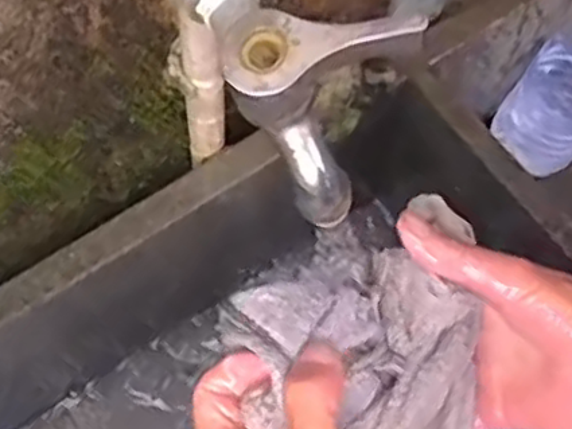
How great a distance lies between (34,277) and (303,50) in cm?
25.3

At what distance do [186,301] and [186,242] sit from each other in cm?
4.5

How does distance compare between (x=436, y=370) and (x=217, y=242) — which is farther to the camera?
(x=217, y=242)

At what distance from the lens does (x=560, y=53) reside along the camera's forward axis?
636mm

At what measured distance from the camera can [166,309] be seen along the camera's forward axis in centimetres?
61.4

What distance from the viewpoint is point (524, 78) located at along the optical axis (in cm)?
61.6

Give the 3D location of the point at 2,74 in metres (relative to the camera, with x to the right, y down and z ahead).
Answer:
(-0.121, -0.059, 0.368)

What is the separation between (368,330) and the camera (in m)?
0.38

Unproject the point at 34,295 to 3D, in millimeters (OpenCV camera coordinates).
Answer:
(-137, 44, 455)

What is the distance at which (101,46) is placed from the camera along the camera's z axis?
1.292 ft

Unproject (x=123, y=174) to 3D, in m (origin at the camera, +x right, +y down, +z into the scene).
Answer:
(-0.095, -0.023, 0.498)

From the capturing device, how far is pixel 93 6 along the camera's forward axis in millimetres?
368

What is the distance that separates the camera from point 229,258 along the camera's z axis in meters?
0.62

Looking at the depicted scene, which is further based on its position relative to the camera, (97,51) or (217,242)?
(217,242)

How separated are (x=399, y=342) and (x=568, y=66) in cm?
33.7

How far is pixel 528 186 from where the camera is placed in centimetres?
49.2

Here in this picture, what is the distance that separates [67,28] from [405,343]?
0.21m

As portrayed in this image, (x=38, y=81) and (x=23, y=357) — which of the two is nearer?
(x=38, y=81)

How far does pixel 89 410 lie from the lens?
580mm

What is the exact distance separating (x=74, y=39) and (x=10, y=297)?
154 mm

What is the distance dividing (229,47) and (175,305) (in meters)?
0.37
